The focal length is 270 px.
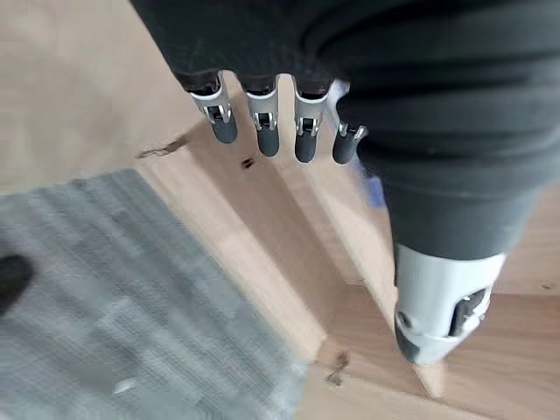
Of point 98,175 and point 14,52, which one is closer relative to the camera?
point 14,52

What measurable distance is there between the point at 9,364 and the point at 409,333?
672 millimetres

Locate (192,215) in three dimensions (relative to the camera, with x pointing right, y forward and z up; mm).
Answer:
(-230, 673, 25)

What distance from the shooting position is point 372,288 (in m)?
0.516

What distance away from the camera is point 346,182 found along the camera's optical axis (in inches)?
17.98

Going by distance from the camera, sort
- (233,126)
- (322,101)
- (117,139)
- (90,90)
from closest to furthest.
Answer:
(322,101)
(233,126)
(90,90)
(117,139)

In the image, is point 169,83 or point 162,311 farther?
point 162,311

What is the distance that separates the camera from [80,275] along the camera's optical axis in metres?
0.551

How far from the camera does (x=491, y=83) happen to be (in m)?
0.041

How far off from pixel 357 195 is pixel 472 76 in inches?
17.65

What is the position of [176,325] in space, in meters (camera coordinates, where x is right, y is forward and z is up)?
(-0.271, 0.675, -0.247)

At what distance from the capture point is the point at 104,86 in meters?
0.243

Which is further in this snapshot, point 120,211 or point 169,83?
point 120,211

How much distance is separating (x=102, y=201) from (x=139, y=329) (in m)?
0.295

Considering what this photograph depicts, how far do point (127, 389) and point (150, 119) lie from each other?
561 mm

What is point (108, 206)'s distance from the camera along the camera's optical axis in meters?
0.602

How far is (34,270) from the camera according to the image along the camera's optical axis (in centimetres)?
50.3

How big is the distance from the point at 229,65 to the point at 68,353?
66.6 centimetres

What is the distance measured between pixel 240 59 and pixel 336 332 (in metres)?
0.993

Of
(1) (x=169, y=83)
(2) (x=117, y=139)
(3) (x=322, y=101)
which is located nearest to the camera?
(3) (x=322, y=101)

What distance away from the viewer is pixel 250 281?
775 millimetres

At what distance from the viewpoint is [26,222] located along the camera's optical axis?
50.3 cm

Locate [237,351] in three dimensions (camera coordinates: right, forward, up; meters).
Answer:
(-0.140, 0.786, -0.361)
